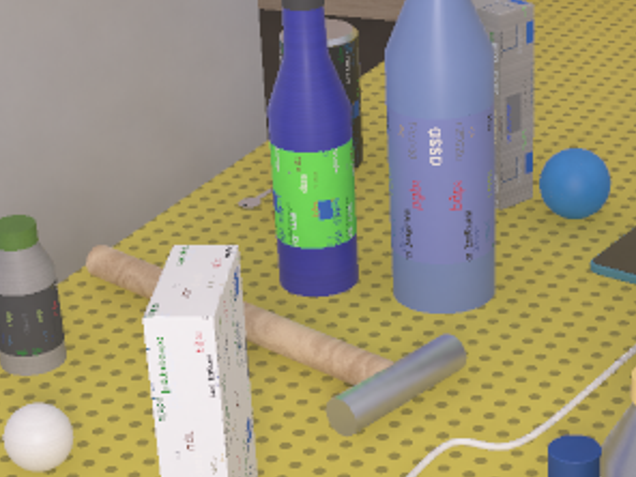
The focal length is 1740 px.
how far is it the bottle at (441, 123) to the point at (512, 110)
Reply in plain English. -> I'd say 0.7 ft.
From where this photo was taken, how far away is the bottle at (441, 123)? Reply in plain English. -> Its depth is about 3.9 ft.
Estimate how far from the lens the ball at (574, 183) is. Reply in plain English. -> Roughly 4.5 ft.
The point at (127, 299) and the point at (288, 258): distance? Reply in plain English. -> I'd say 0.4 ft.
